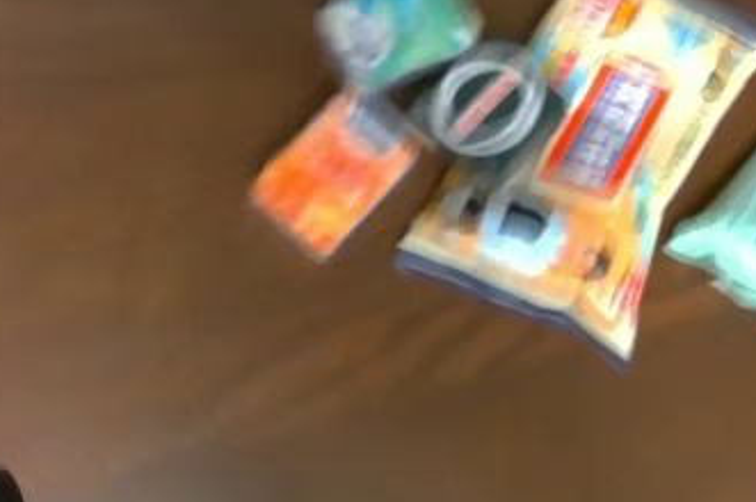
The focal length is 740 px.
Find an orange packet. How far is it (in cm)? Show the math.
Location: (343, 163)
Edge pixels: (280, 228), (391, 109)
Size in pixels = √((391 − 280)² + (228 − 109)²) = 163 px
Real size ≈ 8.7 cm
Distance = focal length × real size ÷ size in pixels = 740 × 8.7 ÷ 163 = 39.5 cm
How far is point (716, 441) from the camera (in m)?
0.435
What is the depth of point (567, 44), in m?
0.423
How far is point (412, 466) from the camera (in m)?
0.394
